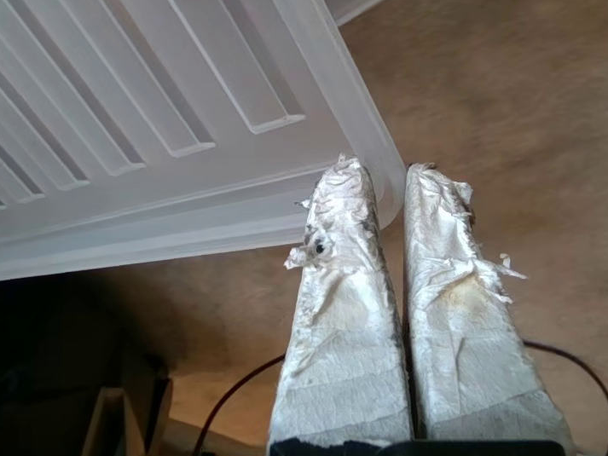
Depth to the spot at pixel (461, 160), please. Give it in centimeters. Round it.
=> 35 cm
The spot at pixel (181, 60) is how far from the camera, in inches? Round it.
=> 7 in
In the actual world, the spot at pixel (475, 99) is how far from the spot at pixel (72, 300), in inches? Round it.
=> 16 in
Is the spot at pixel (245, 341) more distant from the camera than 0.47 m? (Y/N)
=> Y
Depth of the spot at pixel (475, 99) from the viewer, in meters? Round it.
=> 0.31 m
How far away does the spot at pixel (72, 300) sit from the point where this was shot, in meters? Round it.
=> 0.53 m
